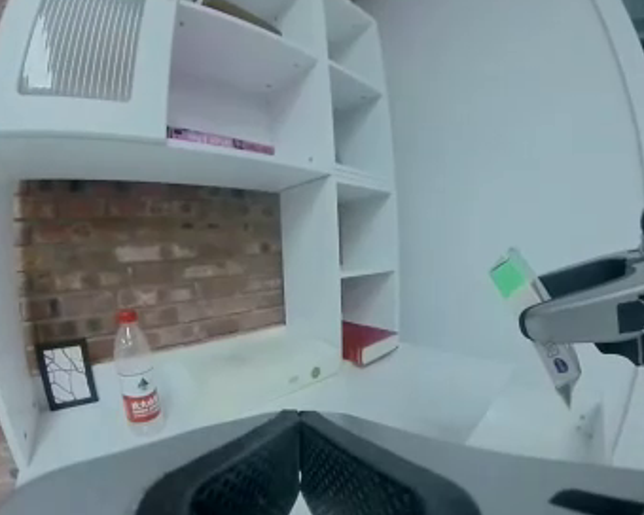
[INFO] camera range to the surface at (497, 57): 87 centimeters
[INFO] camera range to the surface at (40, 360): 42 centimeters
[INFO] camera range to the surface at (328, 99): 71 centimeters
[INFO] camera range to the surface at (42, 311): 49 centimeters
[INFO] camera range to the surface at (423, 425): 46 centimeters
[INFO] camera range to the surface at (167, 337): 70 centimeters
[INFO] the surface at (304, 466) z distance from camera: 9 centimeters
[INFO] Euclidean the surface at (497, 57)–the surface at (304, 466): 130 centimeters
